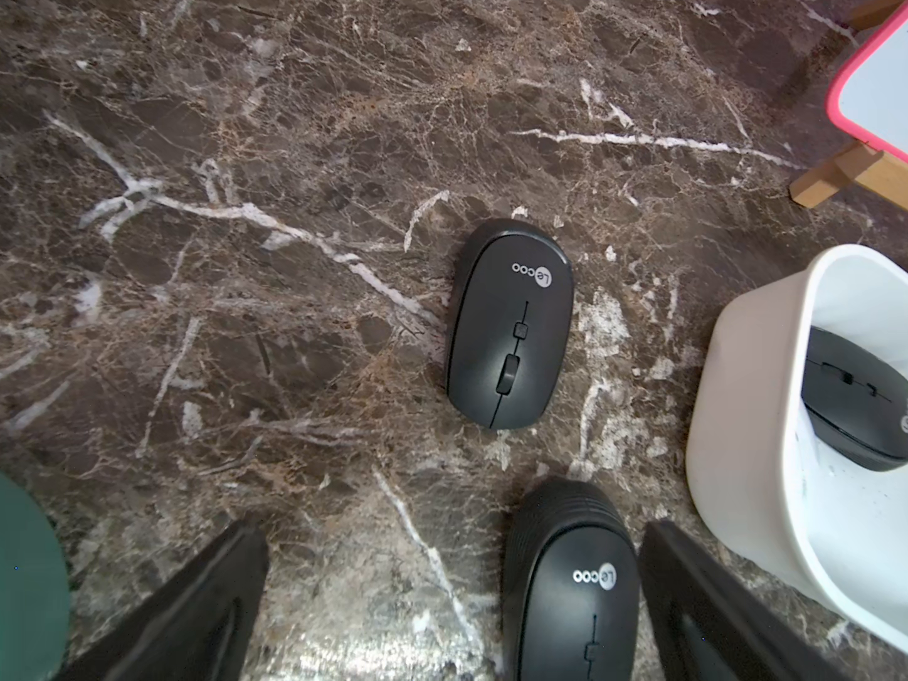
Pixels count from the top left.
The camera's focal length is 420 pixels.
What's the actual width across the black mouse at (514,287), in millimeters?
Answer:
Approximately 57 mm.
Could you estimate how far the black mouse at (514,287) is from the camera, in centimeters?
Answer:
Approximately 19.2 cm.
